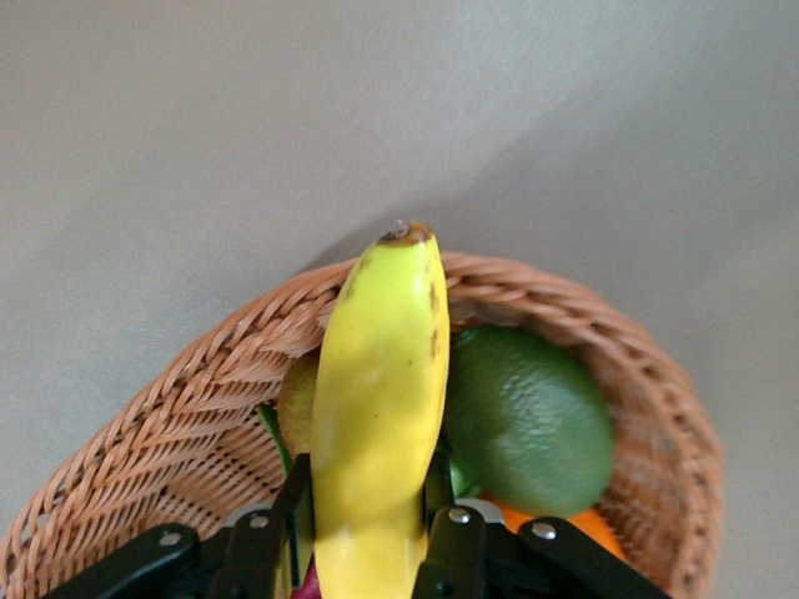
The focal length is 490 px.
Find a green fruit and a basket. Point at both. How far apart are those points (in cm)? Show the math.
Green fruit: pixel (531, 418), depth ≈ 17.5 cm
Basket: pixel (164, 426), depth ≈ 18.8 cm
Offset across the image ≈ 14.0 cm
Depth offset = 18.8 - 17.5 = 1.3 cm
Total distance = √(offset across the image² + depth offset²) = √(14.0² + 1.3²) = 14.1 cm
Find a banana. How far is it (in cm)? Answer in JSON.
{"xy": [376, 399], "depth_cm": 13.1}
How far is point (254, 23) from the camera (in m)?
0.211
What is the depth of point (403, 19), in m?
0.211
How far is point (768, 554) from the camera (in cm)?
27.4
